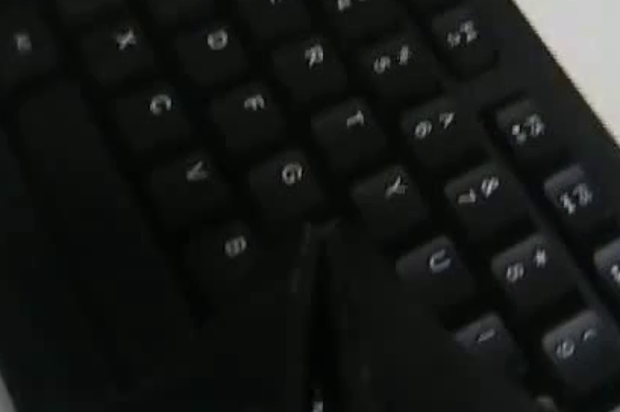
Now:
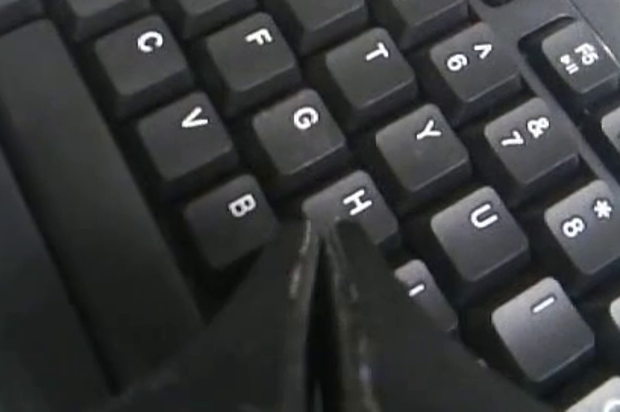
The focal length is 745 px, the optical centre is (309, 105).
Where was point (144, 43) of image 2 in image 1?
[156, 106]
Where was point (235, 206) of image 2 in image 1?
[230, 246]
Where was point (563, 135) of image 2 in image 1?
[510, 193]
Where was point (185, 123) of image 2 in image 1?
[189, 175]
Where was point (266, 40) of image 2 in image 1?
[260, 106]
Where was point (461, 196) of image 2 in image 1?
[421, 242]
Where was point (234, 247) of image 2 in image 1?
[226, 279]
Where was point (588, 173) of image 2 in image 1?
[530, 225]
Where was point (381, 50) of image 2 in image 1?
[359, 117]
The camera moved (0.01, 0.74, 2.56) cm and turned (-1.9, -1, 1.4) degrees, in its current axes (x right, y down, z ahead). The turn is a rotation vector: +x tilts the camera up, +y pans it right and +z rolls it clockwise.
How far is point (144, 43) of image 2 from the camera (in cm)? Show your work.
Same point in image 1: (156, 106)
Lens distortion: small
Corrected for the turn = (156, 106) rotated by (1.9, 1, -1.4) degrees = (169, 85)
Shift in y = 85 − 43 = 42 px
Pixels from centre = 85 − 105 = -20 px
Depth = (focal length × move down − pixels from centre × move ahead) / shift = (745 × 0.74 − (-20) × 2.56) / 42 = (551.3 − (-51.2)) / 42 = 602.5 / 42 = 14.3 cm
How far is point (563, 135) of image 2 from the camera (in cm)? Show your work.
Same point in image 1: (510, 193)
Lens distortion: small
Corrected for the turn = (510, 193) rotated by (1.9, 1, -1.4) degrees = (525, 163)
Shift in x = 525 − 563 = -38 px
Pixels from centre = 525 − 309 = 216 px
Depth = (focal length × move right − pixels from centre × move ahead) / shift = (745 × 0.01 − 216 × 2.56) / (-38) = (7.45 − 552.96) / (-38) = -545.51 / (-38) = 14.4 cm
